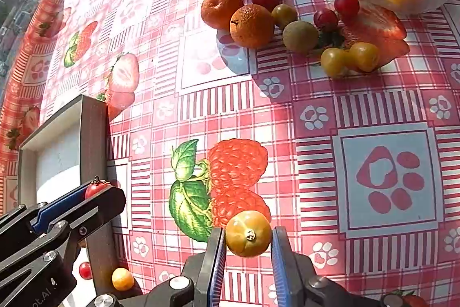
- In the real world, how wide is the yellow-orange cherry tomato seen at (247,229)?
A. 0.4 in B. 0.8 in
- B. 0.8 in
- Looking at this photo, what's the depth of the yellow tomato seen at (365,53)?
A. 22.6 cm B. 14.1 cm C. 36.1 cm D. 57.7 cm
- B. 14.1 cm
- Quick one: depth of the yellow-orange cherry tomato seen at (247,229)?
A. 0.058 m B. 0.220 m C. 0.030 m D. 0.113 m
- D. 0.113 m
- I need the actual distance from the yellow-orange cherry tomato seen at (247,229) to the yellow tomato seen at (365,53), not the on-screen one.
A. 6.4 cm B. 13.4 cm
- B. 13.4 cm
